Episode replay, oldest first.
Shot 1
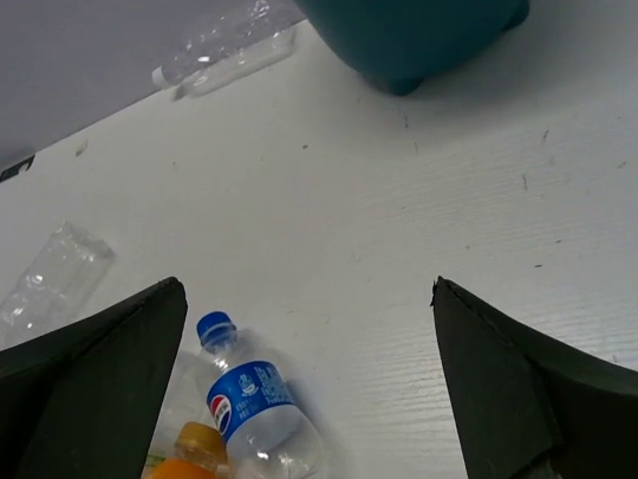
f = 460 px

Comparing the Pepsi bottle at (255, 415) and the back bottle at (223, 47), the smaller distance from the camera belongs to the Pepsi bottle.
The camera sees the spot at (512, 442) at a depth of 9 centimeters.
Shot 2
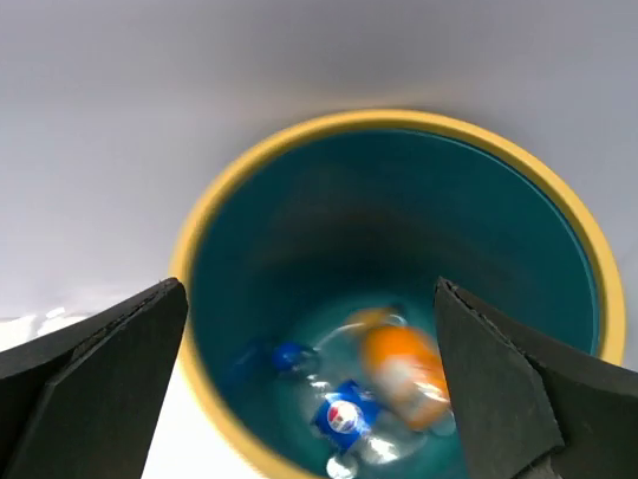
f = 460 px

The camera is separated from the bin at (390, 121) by 30 centimeters.
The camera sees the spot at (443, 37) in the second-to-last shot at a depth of 38 centimeters.
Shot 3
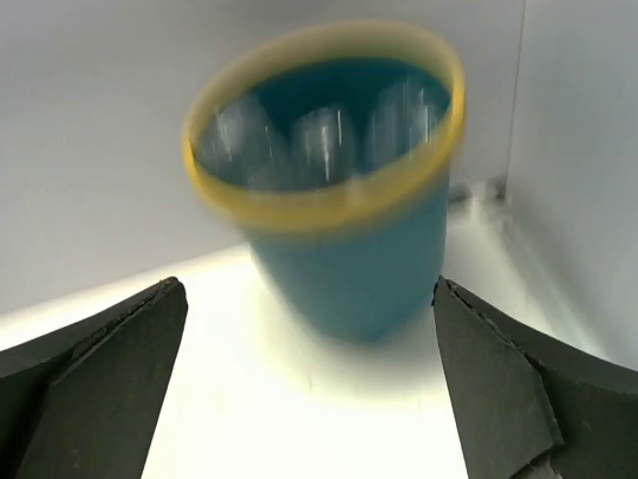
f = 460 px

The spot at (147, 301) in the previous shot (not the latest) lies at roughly 12 centimeters from the camera.
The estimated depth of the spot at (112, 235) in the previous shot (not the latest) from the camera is 44 centimeters.
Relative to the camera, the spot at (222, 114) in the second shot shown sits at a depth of 33 centimeters.
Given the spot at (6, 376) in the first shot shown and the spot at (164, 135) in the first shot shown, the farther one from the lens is the spot at (164, 135) in the first shot shown.
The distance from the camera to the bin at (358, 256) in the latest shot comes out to 38 centimeters.
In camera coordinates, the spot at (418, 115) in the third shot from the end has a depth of 43 centimeters.
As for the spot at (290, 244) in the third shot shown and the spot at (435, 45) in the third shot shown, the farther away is the spot at (435, 45) in the third shot shown.
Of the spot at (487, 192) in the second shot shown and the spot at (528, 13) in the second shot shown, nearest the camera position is the spot at (528, 13) in the second shot shown.
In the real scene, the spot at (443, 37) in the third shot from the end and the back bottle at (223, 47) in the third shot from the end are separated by 35 centimeters, point to point.
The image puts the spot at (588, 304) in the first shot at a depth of 28 centimeters.
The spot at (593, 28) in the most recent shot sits 39 centimeters from the camera.
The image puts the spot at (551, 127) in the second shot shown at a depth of 34 centimeters.
